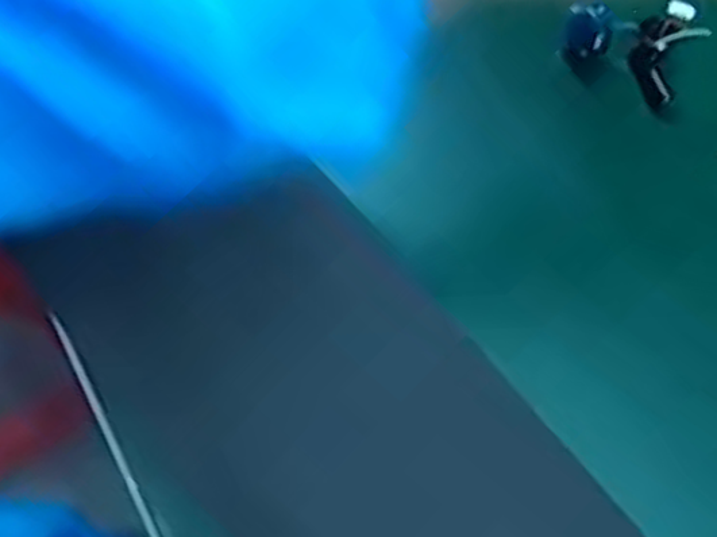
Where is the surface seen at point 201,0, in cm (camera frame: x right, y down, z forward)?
(-2.4, -4.2, 15.0)

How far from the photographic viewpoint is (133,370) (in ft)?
0.881

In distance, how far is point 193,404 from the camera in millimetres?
272

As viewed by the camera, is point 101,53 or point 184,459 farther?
point 184,459

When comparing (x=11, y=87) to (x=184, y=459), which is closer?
(x=11, y=87)

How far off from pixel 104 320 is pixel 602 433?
0.586 ft

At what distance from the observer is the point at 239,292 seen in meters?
0.278

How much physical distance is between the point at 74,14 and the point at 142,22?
0.011m

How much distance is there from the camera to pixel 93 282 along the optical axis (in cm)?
26.5

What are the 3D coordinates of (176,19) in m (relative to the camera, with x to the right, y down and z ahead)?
(-0.028, -0.039, 0.151)

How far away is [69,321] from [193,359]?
0.115 feet

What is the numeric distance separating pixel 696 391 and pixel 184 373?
6.94 inches

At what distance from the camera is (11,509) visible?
41.4 centimetres

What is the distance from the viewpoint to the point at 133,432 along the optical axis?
10.53 inches

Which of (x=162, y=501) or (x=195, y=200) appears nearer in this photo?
(x=195, y=200)

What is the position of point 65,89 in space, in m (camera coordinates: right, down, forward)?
(-0.050, -0.031, 0.167)

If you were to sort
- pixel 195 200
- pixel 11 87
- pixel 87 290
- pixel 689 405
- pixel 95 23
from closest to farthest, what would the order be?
1. pixel 95 23
2. pixel 11 87
3. pixel 195 200
4. pixel 87 290
5. pixel 689 405

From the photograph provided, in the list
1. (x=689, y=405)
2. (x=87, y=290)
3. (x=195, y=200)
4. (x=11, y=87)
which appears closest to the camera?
(x=11, y=87)

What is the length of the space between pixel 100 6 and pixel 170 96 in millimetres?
19

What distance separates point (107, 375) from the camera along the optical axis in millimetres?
267

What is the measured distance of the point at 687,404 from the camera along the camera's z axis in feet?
1.081

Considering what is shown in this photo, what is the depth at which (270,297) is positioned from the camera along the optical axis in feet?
0.921

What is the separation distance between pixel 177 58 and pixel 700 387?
240mm
